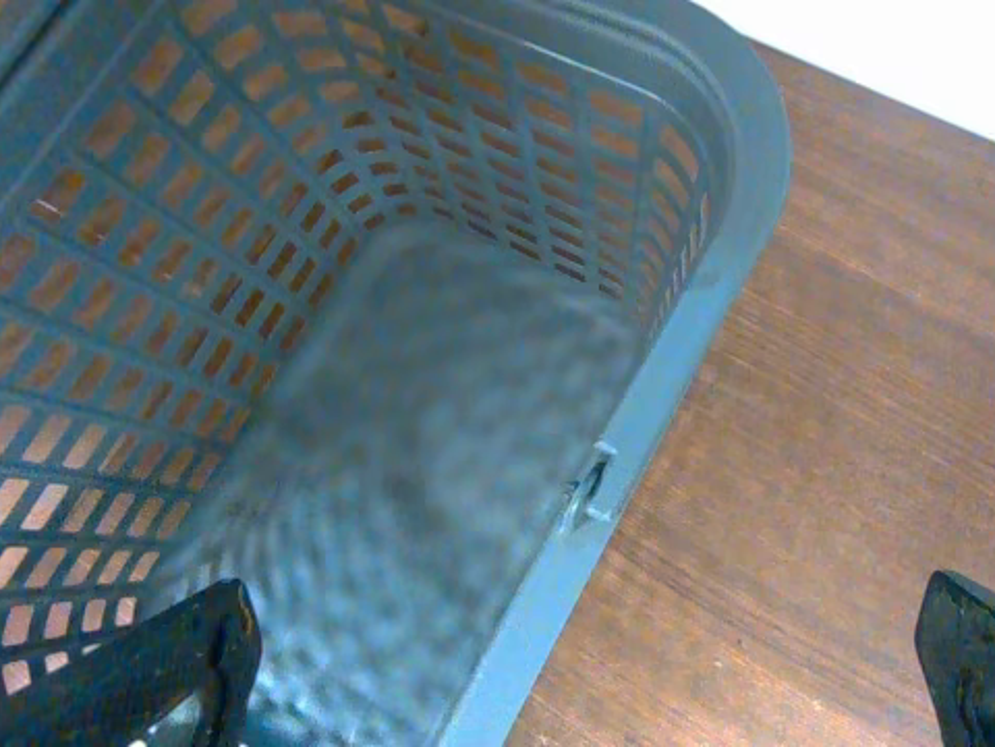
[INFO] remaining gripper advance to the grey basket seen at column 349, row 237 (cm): 40.5
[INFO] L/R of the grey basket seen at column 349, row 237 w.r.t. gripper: left
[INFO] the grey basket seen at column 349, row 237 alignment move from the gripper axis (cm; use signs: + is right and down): (-17.6, 5.1)
